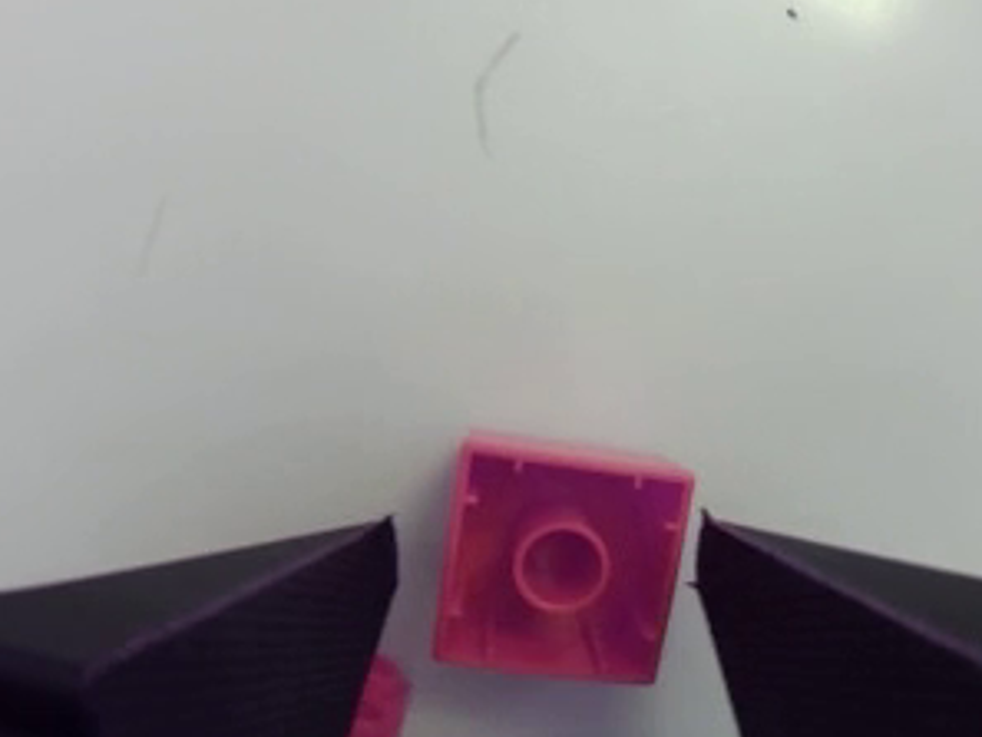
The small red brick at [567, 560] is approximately 33 mm in width.
